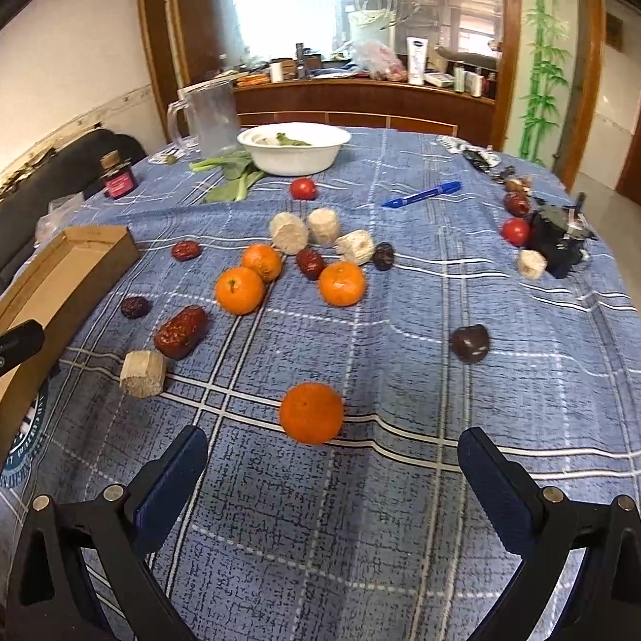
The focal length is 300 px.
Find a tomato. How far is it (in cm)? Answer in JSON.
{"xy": [302, 188], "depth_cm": 30.5}
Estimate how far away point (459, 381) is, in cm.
18.1
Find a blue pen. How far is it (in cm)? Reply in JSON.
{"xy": [447, 188], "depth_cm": 32.9}
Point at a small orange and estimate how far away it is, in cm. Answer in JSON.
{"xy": [310, 410], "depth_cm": 14.8}
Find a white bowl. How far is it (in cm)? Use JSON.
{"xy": [280, 161], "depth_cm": 32.8}
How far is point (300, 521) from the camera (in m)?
0.136
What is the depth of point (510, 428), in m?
0.158
